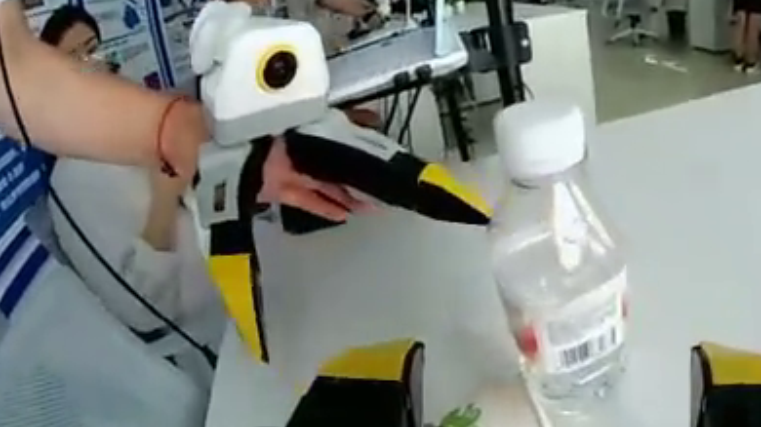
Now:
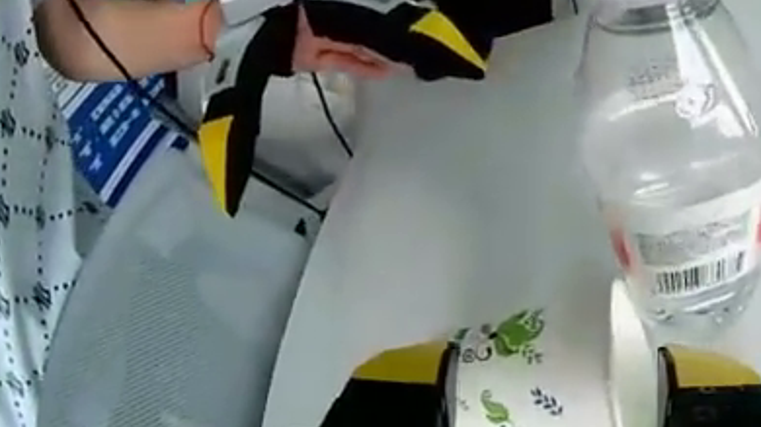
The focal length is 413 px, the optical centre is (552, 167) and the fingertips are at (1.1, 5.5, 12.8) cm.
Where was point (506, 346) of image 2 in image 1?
out of view
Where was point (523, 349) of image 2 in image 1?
out of view
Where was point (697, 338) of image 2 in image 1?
[588, 408]
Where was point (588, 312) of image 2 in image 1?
[512, 395]
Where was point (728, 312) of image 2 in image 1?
[607, 386]
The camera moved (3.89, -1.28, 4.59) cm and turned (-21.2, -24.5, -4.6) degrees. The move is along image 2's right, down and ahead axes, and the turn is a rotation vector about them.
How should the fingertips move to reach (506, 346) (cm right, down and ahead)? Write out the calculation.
In image 1: out of view, so can't triangulate
Depth ≈ 13.7 cm
Right of the camera ≈ -1.7 cm
Down from the camera ≈ 6.4 cm
Offset = (right, down, depth) - fingertips = (-1.7, 6.4, 13.7) - (1.1, 5.5, 12.8) = (-2.8, 0.9, 0.9) cm
Would the fingertips close on that exact spot? maybe
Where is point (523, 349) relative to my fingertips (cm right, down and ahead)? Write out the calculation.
In image 1: out of view, so can't triangulate
Depth ≈ 13.3 cm
Right of the camera ≈ -1.0 cm
Down from the camera ≈ 6.3 cm
Offset = (right, down, depth) - fingertips = (-1.0, 6.3, 13.3) - (1.1, 5.5, 12.8) = (-2.1, 0.8, 0.5) cm
Would the fingertips close on that exact spot? maybe
